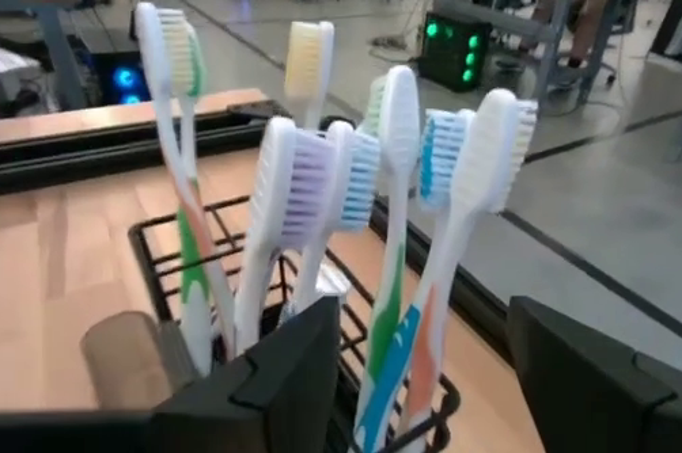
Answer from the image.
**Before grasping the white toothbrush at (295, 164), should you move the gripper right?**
No.

